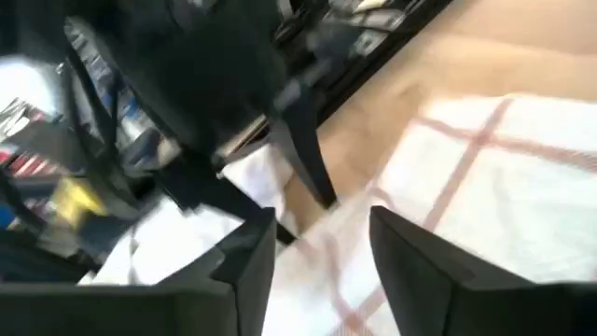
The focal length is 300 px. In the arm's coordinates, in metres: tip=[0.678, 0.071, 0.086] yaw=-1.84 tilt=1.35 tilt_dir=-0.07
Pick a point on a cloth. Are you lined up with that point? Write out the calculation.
Cloth: pixel (488, 178)
Where the gripper would land if lowered straight down: (423, 300)
Error right in the image ≈ 0.054 m
Error up in the image ≈ 0.045 m
Image right, in the arm's axes = (cos(yaw), sin(yaw)) = (cos(-1.84), sin(-1.84)) = (-0.266, -0.964)
Image up, in the arm's axes = (-sin(yaw), cos(yaw)) = (0.964, -0.266)
Move = error right × image right + error up × image up = 0.054 × (-0.266, -0.964) + 0.045 × (0.964, -0.266) = (0.029, -0.064) m
New position = tip + move = (0.678, 0.071) + (0.029, -0.064) = (0.707, 0.007) m
Distance to move = √(0.029² + (-0.064)²) = 0.070 m
Lined up (within 0.02 m)? 0.070 ≥ 0.02, so no
